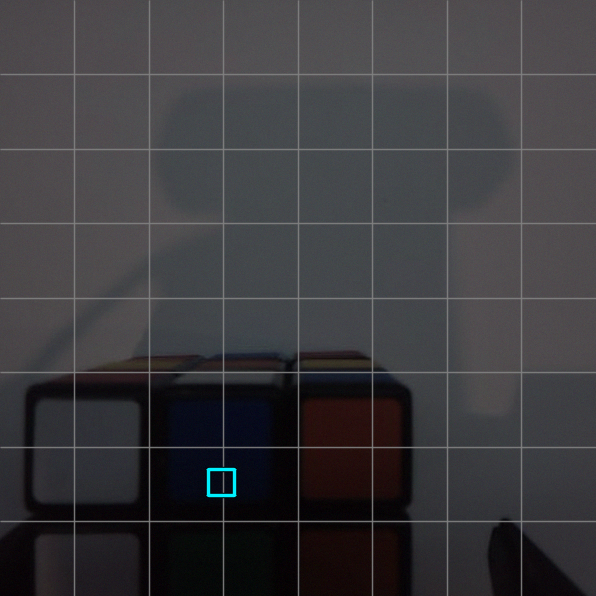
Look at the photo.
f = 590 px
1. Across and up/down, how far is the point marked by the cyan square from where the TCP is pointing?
left by 0.2 in, then up by 0.7 in
